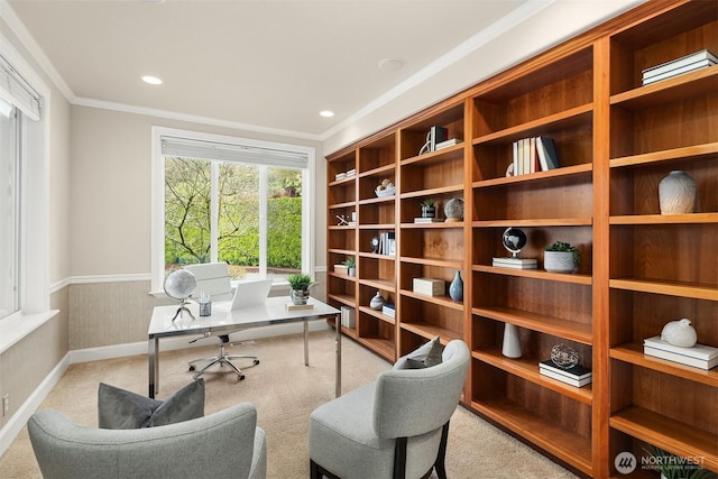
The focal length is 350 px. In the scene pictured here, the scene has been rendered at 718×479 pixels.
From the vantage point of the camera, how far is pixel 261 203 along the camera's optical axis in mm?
4527

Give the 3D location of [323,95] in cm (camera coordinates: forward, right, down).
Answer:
(342, -35, -141)

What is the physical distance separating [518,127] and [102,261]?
4.01 m

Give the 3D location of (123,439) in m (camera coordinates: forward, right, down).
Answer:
(0.86, -0.58, 0.49)

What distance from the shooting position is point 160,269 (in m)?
3.89

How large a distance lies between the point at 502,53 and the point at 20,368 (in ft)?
12.4

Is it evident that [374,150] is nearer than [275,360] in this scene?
No

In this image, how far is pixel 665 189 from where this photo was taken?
161 centimetres

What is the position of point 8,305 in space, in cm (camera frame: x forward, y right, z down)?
(249, -251, 47)

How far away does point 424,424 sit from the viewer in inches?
58.6

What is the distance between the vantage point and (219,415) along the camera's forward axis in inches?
37.1

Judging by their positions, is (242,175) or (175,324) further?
(242,175)

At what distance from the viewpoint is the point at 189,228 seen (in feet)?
13.4

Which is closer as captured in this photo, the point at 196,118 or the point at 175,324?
the point at 175,324

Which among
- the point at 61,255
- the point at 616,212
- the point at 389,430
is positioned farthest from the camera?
the point at 61,255

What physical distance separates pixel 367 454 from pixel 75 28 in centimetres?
312

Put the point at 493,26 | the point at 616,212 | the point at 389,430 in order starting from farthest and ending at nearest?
the point at 493,26 → the point at 616,212 → the point at 389,430

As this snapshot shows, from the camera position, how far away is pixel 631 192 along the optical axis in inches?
74.2

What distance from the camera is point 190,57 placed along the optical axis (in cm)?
268

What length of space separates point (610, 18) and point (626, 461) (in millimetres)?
2250

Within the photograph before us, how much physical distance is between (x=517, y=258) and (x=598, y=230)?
0.66m

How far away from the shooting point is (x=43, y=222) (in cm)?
277

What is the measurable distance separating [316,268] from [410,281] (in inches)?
69.1
